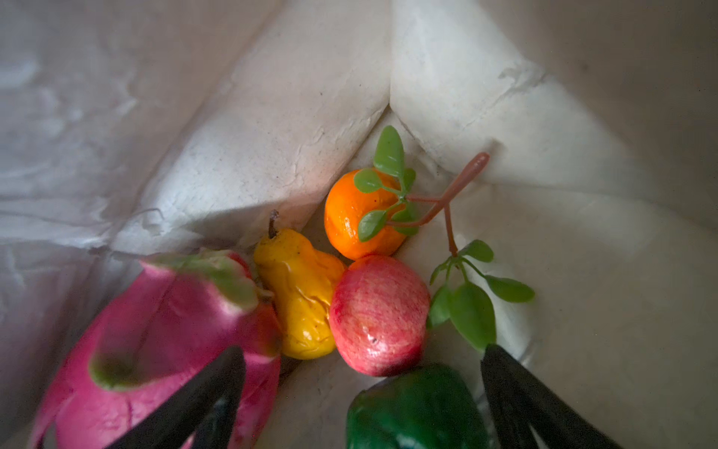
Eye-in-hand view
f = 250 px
Question: Pick the one farther from the gripper's fingertips: the red apple or the yellow pear?
[A] the yellow pear [B] the red apple
Answer: [A]

Question: To move the leafy orange seen at <350, 217> onto the spot where the red apple seen at <379, 314> is, which way and how far in camera left/right, up/down and forward/back?
[A] right 1.6 cm, up 4.5 cm, back 3.5 cm [B] right 1.6 cm, down 4.5 cm, back 3.5 cm
Answer: [B]

